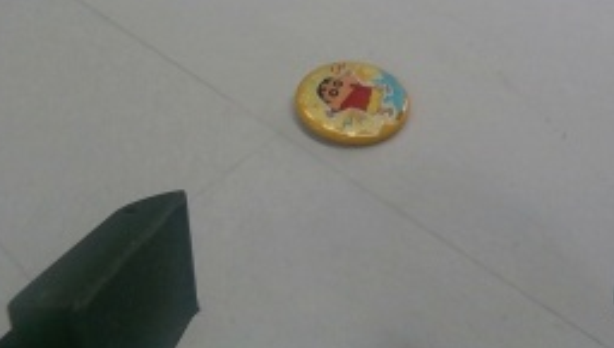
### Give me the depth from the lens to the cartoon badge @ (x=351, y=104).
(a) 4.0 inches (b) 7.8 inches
b

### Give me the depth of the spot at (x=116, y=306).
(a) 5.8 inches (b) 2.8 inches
b

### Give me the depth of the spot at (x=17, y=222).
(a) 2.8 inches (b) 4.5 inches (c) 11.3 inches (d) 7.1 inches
d

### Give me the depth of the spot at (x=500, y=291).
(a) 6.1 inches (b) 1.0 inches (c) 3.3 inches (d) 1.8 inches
a

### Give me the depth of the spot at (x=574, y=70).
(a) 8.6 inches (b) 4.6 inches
a

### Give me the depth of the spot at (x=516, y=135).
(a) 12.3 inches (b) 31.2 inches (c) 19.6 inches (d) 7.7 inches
d

